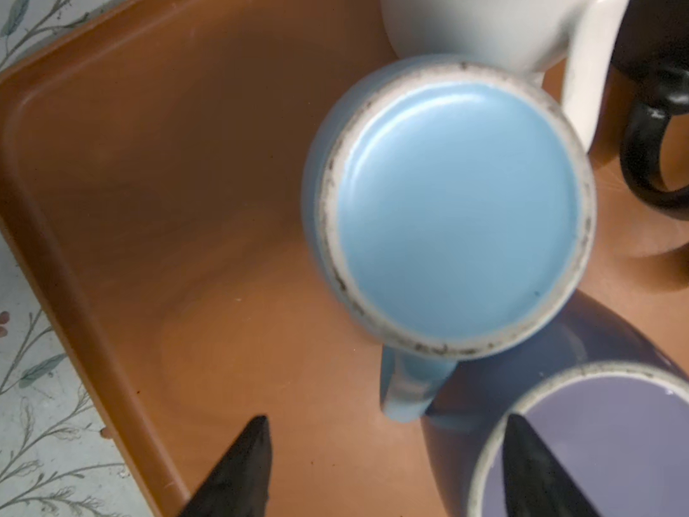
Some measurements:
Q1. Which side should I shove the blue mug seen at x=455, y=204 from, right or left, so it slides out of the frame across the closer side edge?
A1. left

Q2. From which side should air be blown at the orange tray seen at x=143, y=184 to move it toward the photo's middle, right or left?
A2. left

